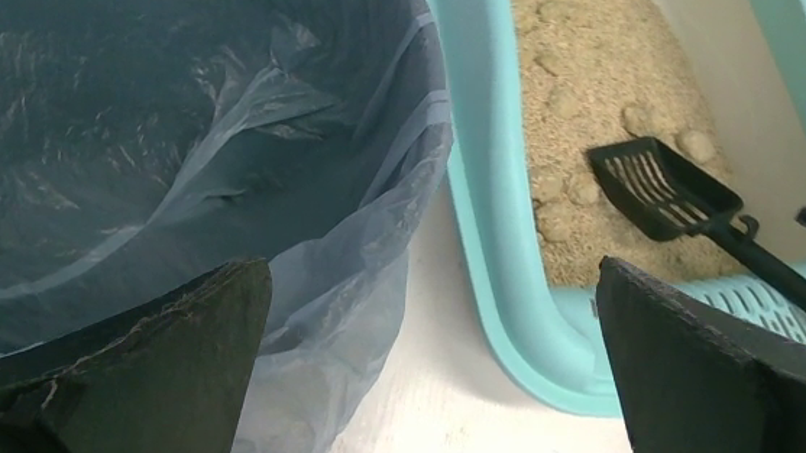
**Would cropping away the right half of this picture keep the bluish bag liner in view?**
Yes

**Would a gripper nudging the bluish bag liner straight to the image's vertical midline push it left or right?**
Right

